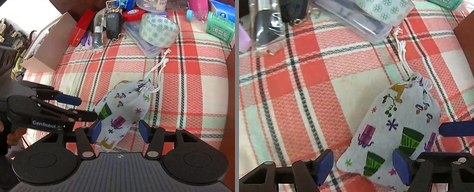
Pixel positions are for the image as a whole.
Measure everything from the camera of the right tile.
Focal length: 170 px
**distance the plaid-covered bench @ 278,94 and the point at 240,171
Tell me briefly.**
Roughly 11 cm.

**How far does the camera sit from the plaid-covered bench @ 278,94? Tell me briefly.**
Depth: 20 cm.

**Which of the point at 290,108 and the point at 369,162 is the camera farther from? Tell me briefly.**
Farther: the point at 290,108

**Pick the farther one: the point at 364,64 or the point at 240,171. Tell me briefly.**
Farther: the point at 364,64

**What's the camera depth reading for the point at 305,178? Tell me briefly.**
I'd say 8 cm.

